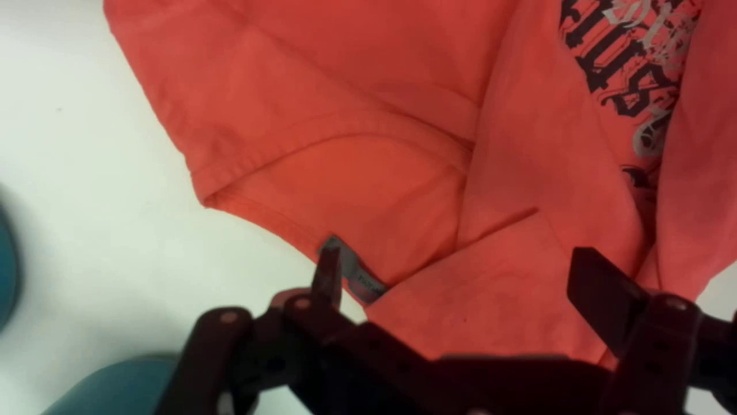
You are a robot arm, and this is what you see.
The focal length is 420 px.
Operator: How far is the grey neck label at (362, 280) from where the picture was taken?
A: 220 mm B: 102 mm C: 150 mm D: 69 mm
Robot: A
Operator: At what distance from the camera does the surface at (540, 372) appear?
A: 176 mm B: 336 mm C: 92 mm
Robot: C
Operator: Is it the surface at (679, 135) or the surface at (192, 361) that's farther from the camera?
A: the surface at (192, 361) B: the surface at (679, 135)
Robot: B
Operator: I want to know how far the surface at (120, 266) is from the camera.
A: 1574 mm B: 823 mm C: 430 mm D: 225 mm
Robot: D
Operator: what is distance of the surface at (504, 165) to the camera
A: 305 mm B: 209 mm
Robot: B
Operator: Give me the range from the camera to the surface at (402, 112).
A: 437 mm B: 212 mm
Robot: B
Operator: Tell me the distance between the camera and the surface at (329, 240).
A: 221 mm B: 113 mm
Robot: A
